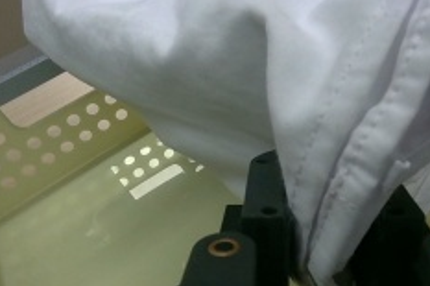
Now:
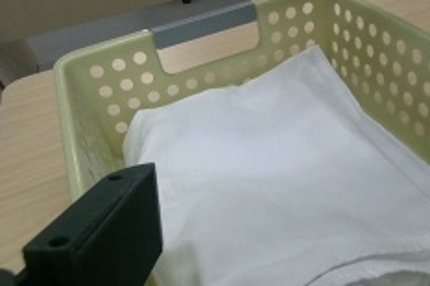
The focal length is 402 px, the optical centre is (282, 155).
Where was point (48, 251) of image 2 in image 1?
on the gripper
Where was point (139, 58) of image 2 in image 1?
out of view
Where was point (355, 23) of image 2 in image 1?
hidden
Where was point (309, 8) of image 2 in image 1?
hidden
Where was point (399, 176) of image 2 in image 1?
hidden
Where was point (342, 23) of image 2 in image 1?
hidden
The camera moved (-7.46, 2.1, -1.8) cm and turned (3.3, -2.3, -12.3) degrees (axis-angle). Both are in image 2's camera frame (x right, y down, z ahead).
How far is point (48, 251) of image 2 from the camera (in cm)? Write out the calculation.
Match in image 1: it moves with the camera, so can't triangulate
Estimated depth ≈ 6.2 cm
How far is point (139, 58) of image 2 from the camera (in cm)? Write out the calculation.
Match in image 1: out of view, so can't triangulate
Estimated depth ≈ 27.9 cm
